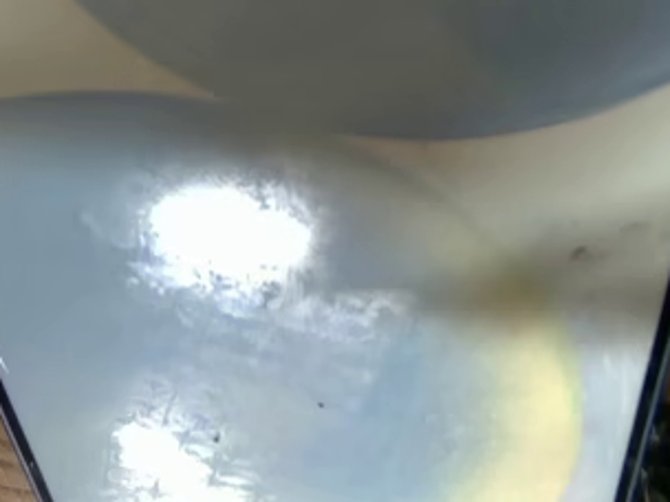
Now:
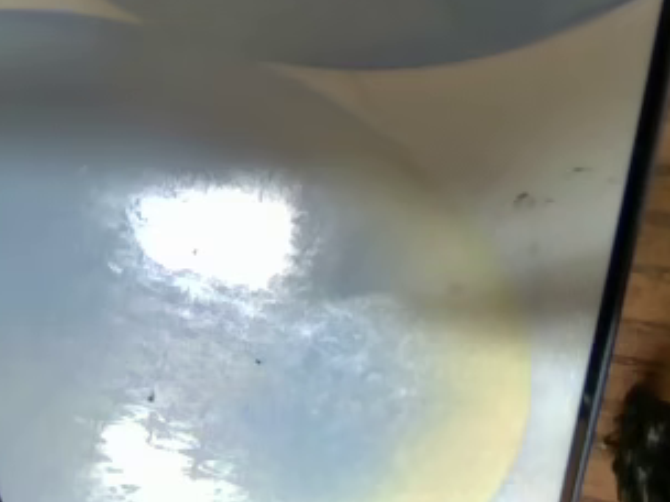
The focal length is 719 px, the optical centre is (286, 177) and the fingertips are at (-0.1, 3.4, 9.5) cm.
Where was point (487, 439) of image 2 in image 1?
[538, 473]
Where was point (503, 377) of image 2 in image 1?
[556, 419]
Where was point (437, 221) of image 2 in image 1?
[496, 272]
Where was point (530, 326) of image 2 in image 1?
[579, 363]
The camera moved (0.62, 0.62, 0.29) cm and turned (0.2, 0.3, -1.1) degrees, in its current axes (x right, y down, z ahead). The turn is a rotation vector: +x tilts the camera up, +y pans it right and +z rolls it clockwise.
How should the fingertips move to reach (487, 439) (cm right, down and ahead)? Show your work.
Same point in image 1: (538, 473)
Lens distortion: small
With the camera's turn undone = (538, 473) rotated by (-0.2, -0.3, 1.1) degrees = (528, 480)
Parallax in x = 528 - 487 = 41 px
Pixels from centre = 528 - 286 = 242 px
Depth = (focal length × move right - pixels from centre × move ahead) / parallax = (719 × 0.62 - 242 × 0.29) / 41 = (445.78 - 70.18) / 41 = 375.6 / 41 = 9.2 cm
Right of the camera = (x - centre x) × depth / focal length = (487 - 286) × 9.2 / 719 = 2.6 cm
Down from the camera = (y - centre y) × depth / focal length = (439 - 177) × 9.2 / 719 = 3.4 cm
From the fingertips = (right, down, depth) - fingertips = (2.6, 3.4, 9.2) - (-0.1, 3.4, 9.5) = (2.7, 0.0, -0.3) cm
Between the fingers? maybe
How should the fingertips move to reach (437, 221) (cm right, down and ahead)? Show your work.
Same point in image 1: (496, 272)
Lens distortion: small
With the camera's turn undone = (496, 272) rotated by (-0.2, -0.3, 1.1) degrees = (490, 278)
Parallax in y = 278 - 221 = 57 px
Pixels from centre = 278 - 177 = 101 px
Depth = (focal length × move down - pixels from centre × move ahead) / parallax = (719 × 0.62 - 101 × 0.29) / 57 = (445.78 - 29.29) / 57 = 416.49 / 57 = 7.3 cm
Right of the camera = (x - centre x) × depth / focal length = (437 - 286) × 7.3 / 719 = 1.5 cm
Down from the camera = (y - centre y) × depth / focal length = (221 - 177) × 7.3 / 719 = 0.4 cm
From the fingertips = (right, down, depth) - fingertips = (1.5, 0.4, 7.3) - (-0.1, 3.4, 9.5) = (1.6, -3.0, -2.2) cm
Between the fingers? no
